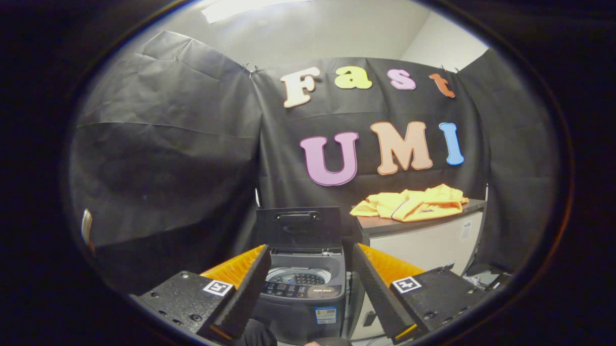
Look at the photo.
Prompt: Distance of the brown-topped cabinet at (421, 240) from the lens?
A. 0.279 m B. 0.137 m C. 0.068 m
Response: A

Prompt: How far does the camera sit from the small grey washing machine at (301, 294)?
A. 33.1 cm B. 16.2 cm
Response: A

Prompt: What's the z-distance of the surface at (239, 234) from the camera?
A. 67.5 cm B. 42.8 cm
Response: A

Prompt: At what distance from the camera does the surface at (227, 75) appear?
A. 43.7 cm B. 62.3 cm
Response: B

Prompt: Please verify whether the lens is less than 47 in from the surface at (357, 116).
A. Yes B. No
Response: A

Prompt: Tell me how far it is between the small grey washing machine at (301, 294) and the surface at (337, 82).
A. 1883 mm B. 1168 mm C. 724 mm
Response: B

